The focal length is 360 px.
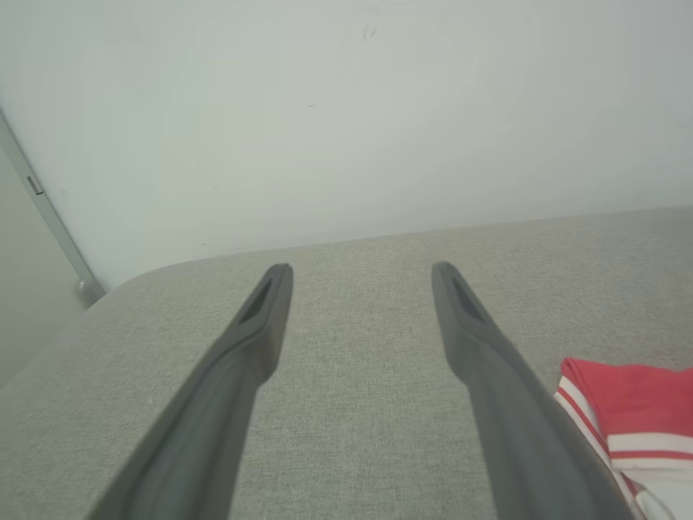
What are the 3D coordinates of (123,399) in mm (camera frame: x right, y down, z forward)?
(-178, 111, 295)

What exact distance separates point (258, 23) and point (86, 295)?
2.265 ft

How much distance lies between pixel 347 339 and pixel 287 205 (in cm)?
44.1

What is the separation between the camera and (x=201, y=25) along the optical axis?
1.801ft

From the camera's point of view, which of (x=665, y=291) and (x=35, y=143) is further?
(x=35, y=143)

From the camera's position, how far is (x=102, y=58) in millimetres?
589

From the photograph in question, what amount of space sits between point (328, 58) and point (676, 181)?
66.4cm

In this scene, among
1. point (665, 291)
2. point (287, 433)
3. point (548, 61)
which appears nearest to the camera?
point (287, 433)

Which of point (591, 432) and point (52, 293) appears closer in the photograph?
point (591, 432)

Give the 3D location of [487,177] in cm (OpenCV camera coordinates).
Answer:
(25.6, -15.1, 61.6)

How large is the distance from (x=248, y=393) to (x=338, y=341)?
228mm

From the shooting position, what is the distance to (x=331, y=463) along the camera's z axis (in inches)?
8.42

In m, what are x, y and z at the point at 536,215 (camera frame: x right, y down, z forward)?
(0.363, -0.085, 0.641)

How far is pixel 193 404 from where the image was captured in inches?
2.64

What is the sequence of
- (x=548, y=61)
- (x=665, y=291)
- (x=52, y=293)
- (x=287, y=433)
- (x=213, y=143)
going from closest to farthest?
1. (x=287, y=433)
2. (x=665, y=291)
3. (x=548, y=61)
4. (x=213, y=143)
5. (x=52, y=293)

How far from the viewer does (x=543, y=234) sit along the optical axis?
15.86 inches

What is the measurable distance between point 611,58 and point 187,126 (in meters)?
0.715

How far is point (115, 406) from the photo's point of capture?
290 mm

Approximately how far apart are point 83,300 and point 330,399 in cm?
80.1

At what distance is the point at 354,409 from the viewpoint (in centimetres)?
24.1

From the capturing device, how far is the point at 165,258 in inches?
31.00

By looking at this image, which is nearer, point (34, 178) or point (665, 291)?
point (665, 291)

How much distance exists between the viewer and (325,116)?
59.8 cm
